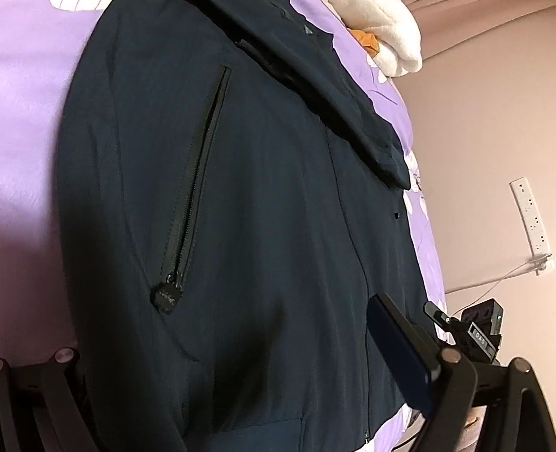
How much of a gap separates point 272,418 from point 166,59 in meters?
0.219

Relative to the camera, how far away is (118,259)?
9.1 centimetres

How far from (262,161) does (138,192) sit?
0.319 ft

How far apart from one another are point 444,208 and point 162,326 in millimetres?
1309

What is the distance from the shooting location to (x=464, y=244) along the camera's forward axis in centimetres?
102.5

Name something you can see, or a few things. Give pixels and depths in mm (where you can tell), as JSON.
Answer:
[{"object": "dark navy zip jacket", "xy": [262, 203], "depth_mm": 173}, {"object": "wall socket strip", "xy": [532, 213]}]

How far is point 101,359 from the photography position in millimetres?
65

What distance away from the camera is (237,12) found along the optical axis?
0.211 meters

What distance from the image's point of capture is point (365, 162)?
1.278 ft

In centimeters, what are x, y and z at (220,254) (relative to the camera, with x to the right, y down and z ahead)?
(-2.7, 1.4, 13.4)

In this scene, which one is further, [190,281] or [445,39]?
[445,39]

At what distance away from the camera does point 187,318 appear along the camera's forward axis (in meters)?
0.112

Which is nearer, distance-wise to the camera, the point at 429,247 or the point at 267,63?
the point at 267,63

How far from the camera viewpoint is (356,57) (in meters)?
0.646

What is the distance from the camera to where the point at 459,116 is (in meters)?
1.153

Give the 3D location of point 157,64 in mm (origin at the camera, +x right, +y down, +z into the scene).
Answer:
(-71, -96, 138)

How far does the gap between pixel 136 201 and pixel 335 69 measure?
1.116 feet

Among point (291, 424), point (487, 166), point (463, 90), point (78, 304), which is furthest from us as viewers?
point (463, 90)
